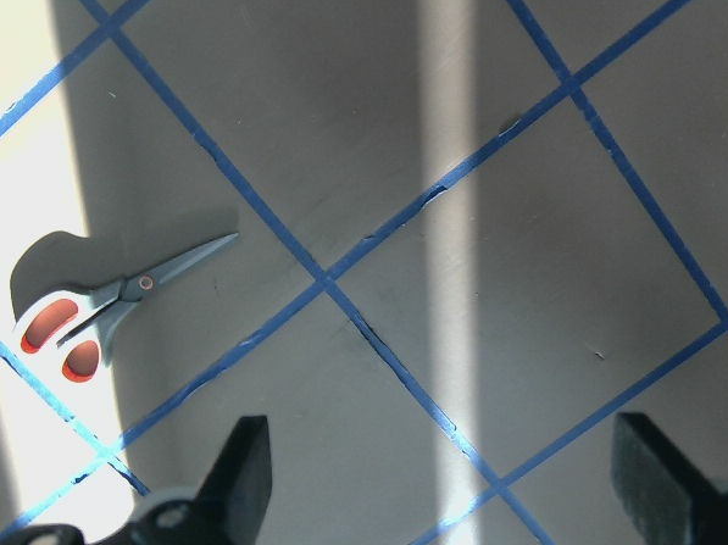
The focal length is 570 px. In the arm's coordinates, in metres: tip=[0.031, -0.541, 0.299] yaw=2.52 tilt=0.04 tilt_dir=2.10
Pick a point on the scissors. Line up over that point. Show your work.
Scissors: at (66, 324)
Going straight down, the gripper lands at: (408, 246)
Gap right in the picture: about -0.264 m
Gap up in the picture: about -0.052 m
Picture right, in the arm's axes = (cos(yaw), sin(yaw)) = (cos(2.52), sin(2.52)) = (-0.813, 0.582)
Picture up, in the arm's axes = (-sin(yaw), cos(yaw)) = (-0.582, -0.813)
Move = gap right * picture right + gap up * picture up = -0.264 * (-0.813, 0.582) + (-0.052) * (-0.582, -0.813) = (0.245, -0.111) m
Target = tip + move = (0.031, -0.541) + (0.245, -0.111) = (0.276, -0.652) m
Length of the move = sqrt(0.245^2 + (-0.111)^2) = 0.269 m
Lined up before moving (within 0.02 m)? 0.269 >= 0.02, so no
